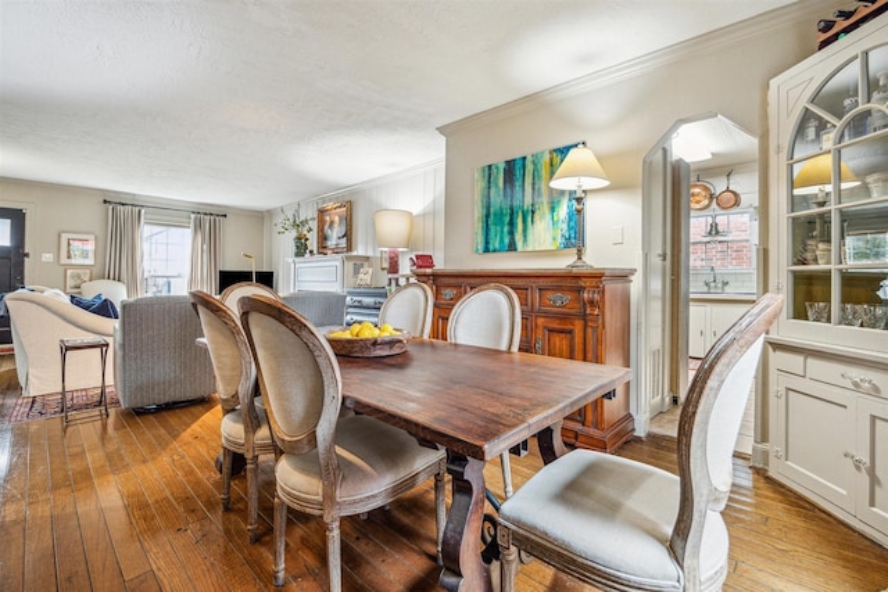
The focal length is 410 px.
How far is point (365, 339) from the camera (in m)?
1.68
